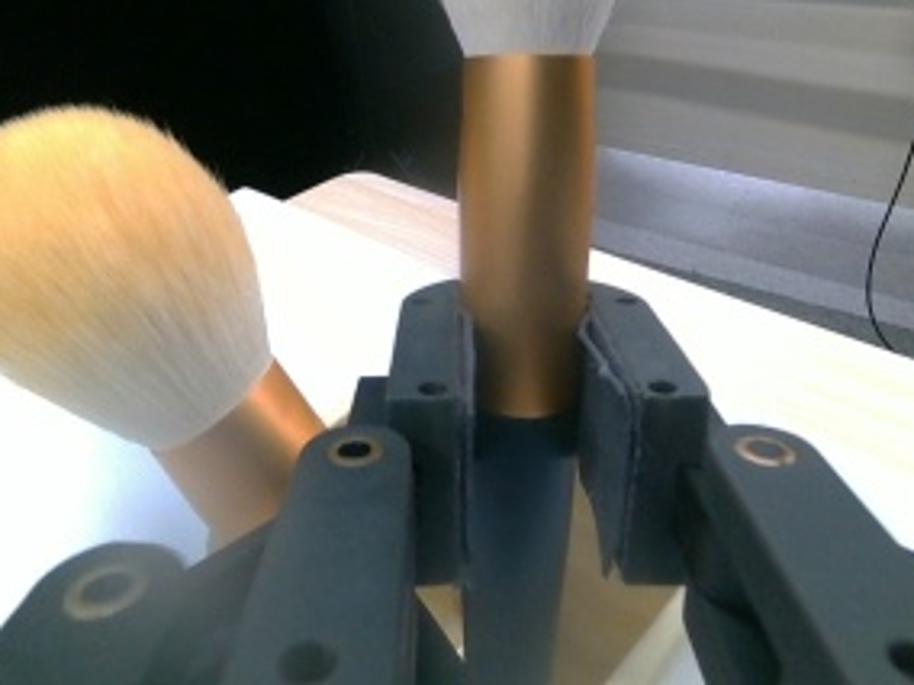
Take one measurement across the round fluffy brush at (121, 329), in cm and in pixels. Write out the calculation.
True size ≈ 3.7 cm
Edge pixels: (51, 400), (233, 218)
Size in the image = √((233 − 51)² + (400 − 218)²) = 257 px
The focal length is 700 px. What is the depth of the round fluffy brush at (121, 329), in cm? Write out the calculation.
Distance from the camera = focal length × true size ÷ size in the image = 700 × 3.7 ÷ 257 = 10.1 cm
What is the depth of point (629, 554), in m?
0.07
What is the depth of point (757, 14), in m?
1.20
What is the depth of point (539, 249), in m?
0.08
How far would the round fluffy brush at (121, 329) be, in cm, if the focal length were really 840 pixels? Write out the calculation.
Distance from the camera = focal length × true size ÷ size in the image = 840 × 3.7 ÷ 257 = 12.1 cm
